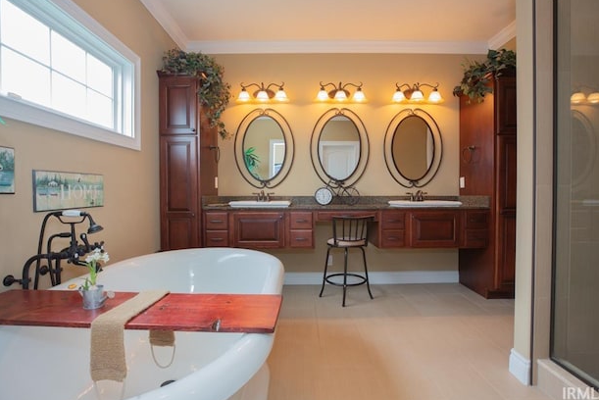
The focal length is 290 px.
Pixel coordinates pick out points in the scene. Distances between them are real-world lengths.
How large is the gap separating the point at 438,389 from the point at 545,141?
150cm

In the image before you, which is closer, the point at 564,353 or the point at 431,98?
the point at 564,353

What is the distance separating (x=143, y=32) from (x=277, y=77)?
142cm

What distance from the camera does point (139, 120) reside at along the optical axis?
240 centimetres

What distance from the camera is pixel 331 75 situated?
3.40 meters

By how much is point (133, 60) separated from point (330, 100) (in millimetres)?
2017

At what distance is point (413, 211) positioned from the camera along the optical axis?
292cm

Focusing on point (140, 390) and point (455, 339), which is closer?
point (140, 390)

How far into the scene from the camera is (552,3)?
1.61m

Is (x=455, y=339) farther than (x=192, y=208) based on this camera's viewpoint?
No

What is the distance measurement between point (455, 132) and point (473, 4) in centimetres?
131

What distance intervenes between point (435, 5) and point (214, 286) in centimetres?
311

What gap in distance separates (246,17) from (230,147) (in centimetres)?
134

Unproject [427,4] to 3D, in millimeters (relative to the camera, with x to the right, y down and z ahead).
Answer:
(1172, -1790, 2663)

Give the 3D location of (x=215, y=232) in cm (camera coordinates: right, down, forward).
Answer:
(-81, 31, 281)

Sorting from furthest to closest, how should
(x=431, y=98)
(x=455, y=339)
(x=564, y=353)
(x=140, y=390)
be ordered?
(x=431, y=98)
(x=455, y=339)
(x=564, y=353)
(x=140, y=390)

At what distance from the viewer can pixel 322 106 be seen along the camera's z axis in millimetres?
3420

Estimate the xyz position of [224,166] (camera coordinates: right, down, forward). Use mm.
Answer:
(-887, -399, 3408)

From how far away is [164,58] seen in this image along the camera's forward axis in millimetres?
2789

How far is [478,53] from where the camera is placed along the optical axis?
134 inches

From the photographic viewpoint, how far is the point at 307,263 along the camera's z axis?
3.44m

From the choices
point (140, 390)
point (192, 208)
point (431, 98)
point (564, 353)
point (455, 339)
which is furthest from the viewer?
point (431, 98)

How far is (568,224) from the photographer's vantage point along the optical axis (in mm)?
1595
